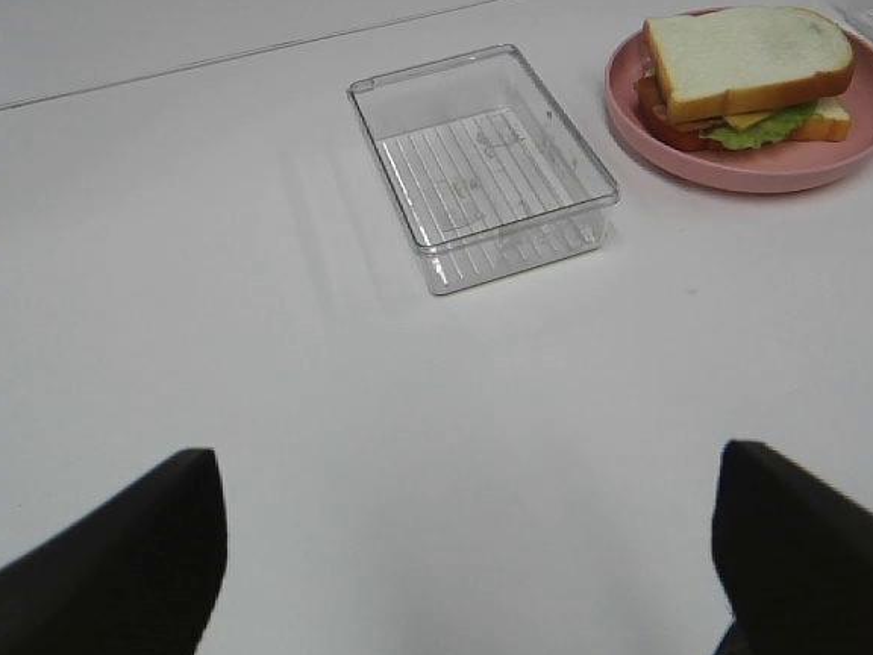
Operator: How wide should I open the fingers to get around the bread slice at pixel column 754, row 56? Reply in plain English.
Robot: The span of the bread slice at pixel column 754, row 56 from edge to edge is 0.133 m.
